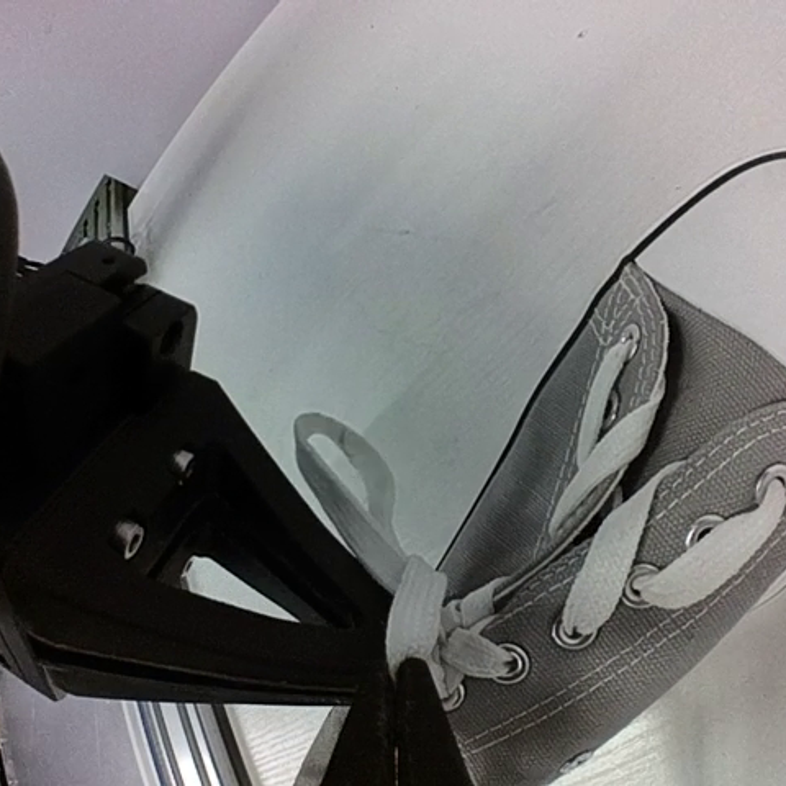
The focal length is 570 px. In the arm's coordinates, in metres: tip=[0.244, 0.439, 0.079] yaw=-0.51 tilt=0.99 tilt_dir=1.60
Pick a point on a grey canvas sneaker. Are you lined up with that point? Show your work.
Grey canvas sneaker: pixel (714, 421)
Spot straight below the gripper: (468, 663)
Error right in the image ≈ 0.054 m
Error up in the image ≈ 0.045 m
Image right, in the arm's axes = (cos(yaw), sin(yaw)) = (cos(-0.51), sin(-0.51)) = (0.873, -0.488)
Image up, in the arm's axes = (-sin(yaw), cos(yaw)) = (0.488, 0.873)
Move = error right * image right + error up * image up = 0.054 * (0.873, -0.488) + 0.045 * (0.488, 0.873) = (0.069, 0.013) m
New position = tip + move = (0.244, 0.439) + (0.069, 0.013) = (0.313, 0.452) m
Distance to move = sqrt(0.069^2 + 0.013^2) = 0.070 m
Lined up (within 0.02 m)? 0.070 >= 0.02, so no
